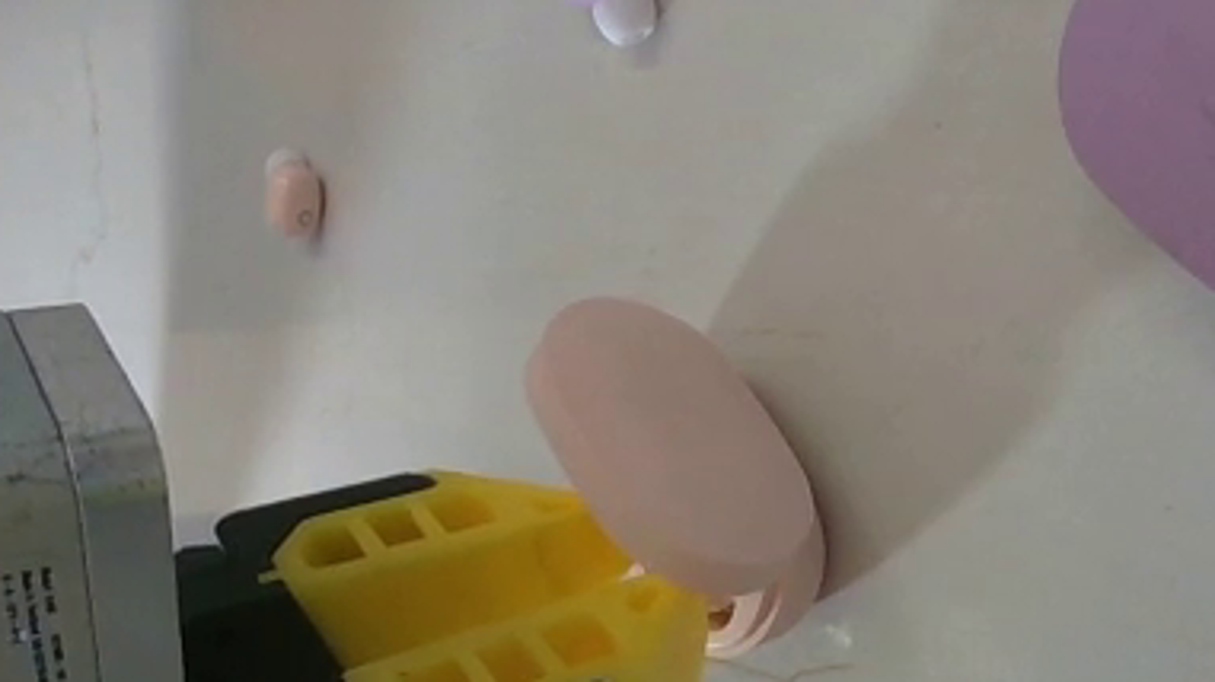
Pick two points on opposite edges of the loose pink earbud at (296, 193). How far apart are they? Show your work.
Physical size ≈ 2.4 cm
Opposite edges: (296, 154), (296, 240)
Size in pixels = 240 - 154 = 86 px
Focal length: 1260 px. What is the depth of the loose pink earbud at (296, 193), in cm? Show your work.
Depth = focal length · physical size / size in pixels = 1260 · 2.4 / 86 = 35.2 cm
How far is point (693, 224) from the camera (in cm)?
24.7
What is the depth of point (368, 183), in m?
0.343
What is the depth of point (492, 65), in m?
0.291
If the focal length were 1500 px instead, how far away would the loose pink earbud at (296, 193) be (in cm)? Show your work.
Depth = focal length · physical size / size in pixels = 1500 · 2.4 / 86 = 41.9 cm
